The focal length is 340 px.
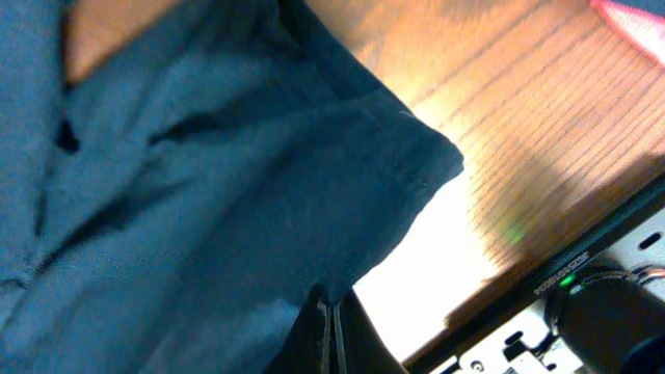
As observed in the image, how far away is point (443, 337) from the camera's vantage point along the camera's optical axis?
0.282m

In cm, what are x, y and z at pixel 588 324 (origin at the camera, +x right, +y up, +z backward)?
(16.7, -9.0, -21.5)

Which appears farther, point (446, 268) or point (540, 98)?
point (446, 268)

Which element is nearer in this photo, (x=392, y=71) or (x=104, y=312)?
(x=392, y=71)

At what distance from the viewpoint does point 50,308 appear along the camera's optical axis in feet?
0.840

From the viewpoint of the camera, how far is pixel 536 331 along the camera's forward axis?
24.2 centimetres

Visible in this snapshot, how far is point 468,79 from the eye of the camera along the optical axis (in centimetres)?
22.5

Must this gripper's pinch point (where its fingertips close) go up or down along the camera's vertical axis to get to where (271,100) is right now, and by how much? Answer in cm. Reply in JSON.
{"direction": "up", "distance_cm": 9.2}

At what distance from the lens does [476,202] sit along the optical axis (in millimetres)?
248

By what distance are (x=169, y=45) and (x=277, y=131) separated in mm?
89

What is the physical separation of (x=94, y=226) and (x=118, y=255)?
0.026 m

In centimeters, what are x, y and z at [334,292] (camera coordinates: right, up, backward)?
(0.1, -2.7, -8.6)

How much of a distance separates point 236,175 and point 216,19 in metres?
0.101

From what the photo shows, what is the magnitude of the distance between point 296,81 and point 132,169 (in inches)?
5.13

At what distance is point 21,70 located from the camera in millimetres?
222

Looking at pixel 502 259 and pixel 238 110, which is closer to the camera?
pixel 238 110

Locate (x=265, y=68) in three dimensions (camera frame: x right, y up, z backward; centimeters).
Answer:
(-4.2, 7.6, -21.9)

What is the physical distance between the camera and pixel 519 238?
0.835 feet

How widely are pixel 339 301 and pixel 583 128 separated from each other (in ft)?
0.781

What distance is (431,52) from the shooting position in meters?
0.221

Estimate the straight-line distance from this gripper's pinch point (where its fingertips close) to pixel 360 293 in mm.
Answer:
187

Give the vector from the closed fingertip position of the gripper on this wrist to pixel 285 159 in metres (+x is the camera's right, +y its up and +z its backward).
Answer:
(-0.029, 0.052, -0.131)

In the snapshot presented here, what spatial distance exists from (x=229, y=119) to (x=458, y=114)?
15.7cm

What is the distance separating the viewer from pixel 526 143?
0.771 feet

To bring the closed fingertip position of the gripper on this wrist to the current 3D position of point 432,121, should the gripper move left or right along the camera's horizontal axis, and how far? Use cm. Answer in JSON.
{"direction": "right", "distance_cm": 7.2}
